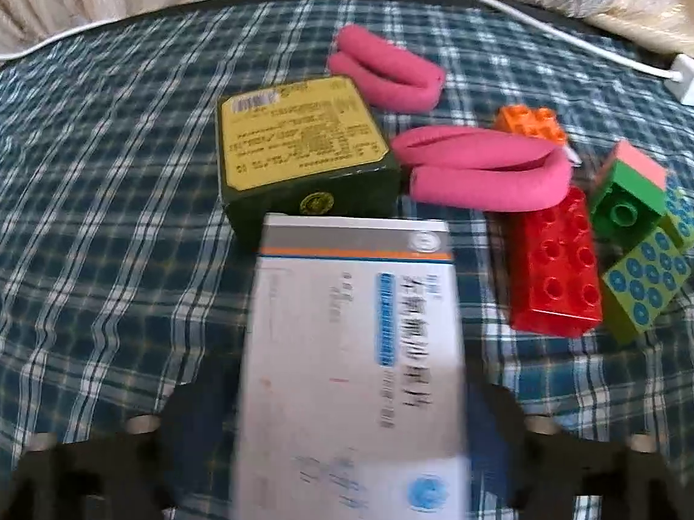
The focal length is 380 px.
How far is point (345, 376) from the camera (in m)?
0.098
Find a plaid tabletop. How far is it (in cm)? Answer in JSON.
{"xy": [54, 228], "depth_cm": 15.9}
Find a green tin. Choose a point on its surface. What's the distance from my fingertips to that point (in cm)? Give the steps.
Where the fingertips would meet: pixel (339, 348), depth ≈ 13.1 cm
Green tin: pixel (302, 155), depth ≈ 13.1 cm
Forward = object depth - fingertip depth = 13.1 - 13.1 = 0.0 cm
Right of the fingertips ≈ -1.3 cm
Down from the fingertips ≈ -6.9 cm
Total distance = √(forward² + right² + down²) = √(0.0² + (-1.3)² + (-6.9)²) = 7.0 cm
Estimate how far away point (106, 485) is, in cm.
5.1
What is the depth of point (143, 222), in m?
0.157
